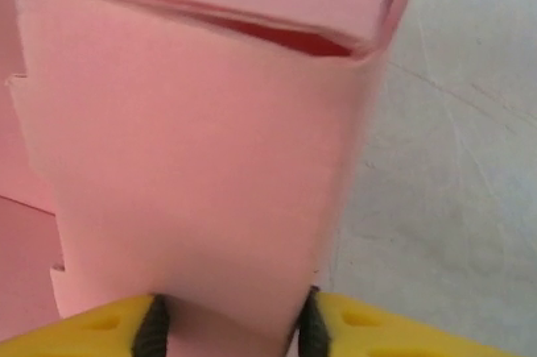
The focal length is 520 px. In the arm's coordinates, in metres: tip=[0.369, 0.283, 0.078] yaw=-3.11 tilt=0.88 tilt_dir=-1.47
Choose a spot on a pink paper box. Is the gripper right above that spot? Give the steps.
Pink paper box: pixel (144, 65)
Spot straight below the gripper: (230, 320)
Error right in the picture ~ -0.007 m
Error up in the picture ~ 0.028 m
Picture right, in the arm's axes = (cos(yaw), sin(yaw)) = (cos(-3.11), sin(-3.11)) = (-1.000, -0.032)
Picture up, in the arm's axes = (-sin(yaw), cos(yaw)) = (0.032, -1.000)
Move = error right * picture right + error up * picture up = -0.007 * (-1.000, -0.032) + 0.028 * (0.032, -1.000) = (0.008, -0.028) m
New position = tip + move = (0.369, 0.283) + (0.008, -0.028) = (0.377, 0.255) m
Distance to move = sqrt(0.008**2 + (-0.028)**2) = 0.029 m
Lined up (within 0.02 m)? 0.029 >= 0.02, so no
